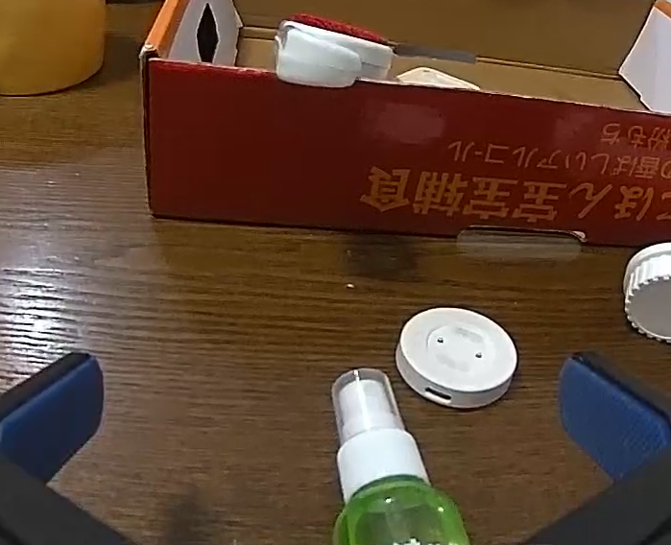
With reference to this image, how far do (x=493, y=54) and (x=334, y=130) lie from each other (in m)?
0.267

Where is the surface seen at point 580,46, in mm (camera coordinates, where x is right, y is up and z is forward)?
(180, 162, 485)

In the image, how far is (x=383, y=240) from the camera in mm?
301

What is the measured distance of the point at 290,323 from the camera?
0.834 feet

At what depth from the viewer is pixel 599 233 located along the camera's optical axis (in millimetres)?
311

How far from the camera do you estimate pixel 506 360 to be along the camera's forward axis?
237 mm

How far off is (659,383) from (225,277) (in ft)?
0.554

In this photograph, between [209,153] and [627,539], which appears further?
[209,153]

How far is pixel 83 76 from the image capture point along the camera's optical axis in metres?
0.387

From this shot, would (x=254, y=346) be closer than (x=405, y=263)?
Yes

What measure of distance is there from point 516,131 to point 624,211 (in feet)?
0.236

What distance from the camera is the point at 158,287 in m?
0.260

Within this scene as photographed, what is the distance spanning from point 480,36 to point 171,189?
0.290 meters

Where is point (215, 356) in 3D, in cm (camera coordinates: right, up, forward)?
(-4.0, -2.8, 23.6)

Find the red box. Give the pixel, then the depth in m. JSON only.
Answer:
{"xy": [433, 177], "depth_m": 0.284}

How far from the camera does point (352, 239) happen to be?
299 millimetres

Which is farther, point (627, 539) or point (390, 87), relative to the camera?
point (390, 87)

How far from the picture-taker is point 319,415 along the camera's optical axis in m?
0.223
